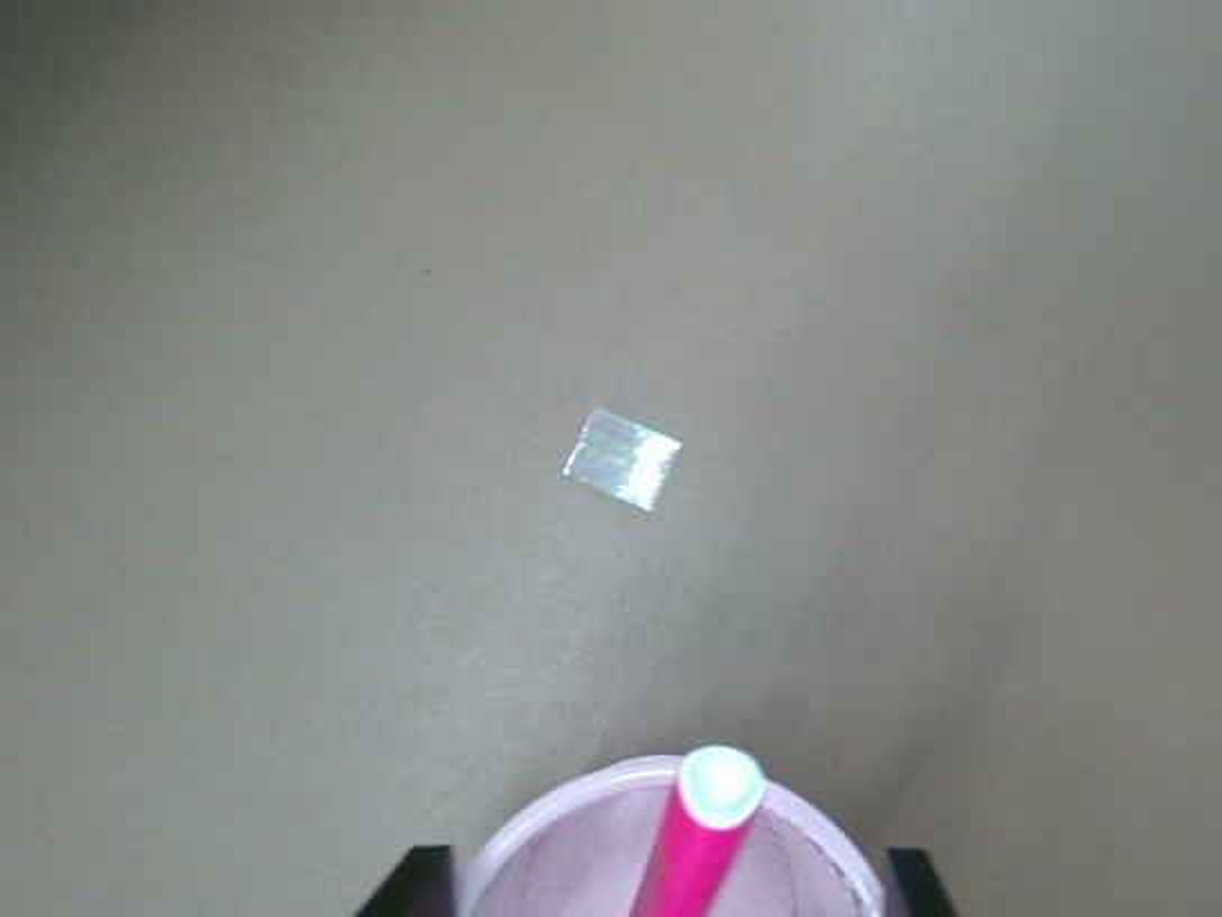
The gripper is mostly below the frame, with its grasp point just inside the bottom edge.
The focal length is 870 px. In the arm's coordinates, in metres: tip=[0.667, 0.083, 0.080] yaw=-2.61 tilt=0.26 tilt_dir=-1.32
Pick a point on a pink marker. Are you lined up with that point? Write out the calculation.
Pink marker: at (672, 897)
Where the gripper would land: (671, 878)
Offset right in the picture ≈ 0.001 m
Offset up in the picture ≈ 0.001 m
Picture right, in the arm's axes = (cos(yaw), sin(yaw)) = (cos(-2.61), sin(-2.61)) = (-0.862, -0.507)
Picture up, in the arm's axes = (-sin(yaw), cos(yaw)) = (0.507, -0.862)
Move = offset right · picture right + offset up · picture up = 0.001 · (-0.862, -0.507) + 0.001 · (0.507, -0.862) = (0.000, -0.001) m
New position = tip + move = (0.667, 0.083) + (0.000, -0.001) = (0.667, 0.082) m
Length of the move = √(0.000² + (-0.001)²) = 0.001 m
Lined up (within 0.02 m)? 0.001 < 0.02, so yes
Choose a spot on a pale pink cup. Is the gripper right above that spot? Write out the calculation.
Pale pink cup: at (522, 911)
Where the gripper would land: (671, 878)
Offset right in the picture ≈ -0.035 m
Offset up in the picture ≈ -0.016 m
Picture right, in the arm's axes = (cos(yaw), sin(yaw)) = (cos(-2.61), sin(-2.61)) = (-0.862, -0.507)
Picture up, in the arm's axes = (-sin(yaw), cos(yaw)) = (0.507, -0.862)
Move = offset right · picture right + offset up · picture up = -0.035 · (-0.862, -0.507) + (-0.016) · (0.507, -0.862) = (0.022, 0.032) m
New position = tip + move = (0.667, 0.083) + (0.022, 0.032) = (0.689, 0.115) m
Length of the move = √(0.022² + 0.032²) = 0.039 m
Lined up (within 0.02 m)? 0.039 ≥ 0.02, so no
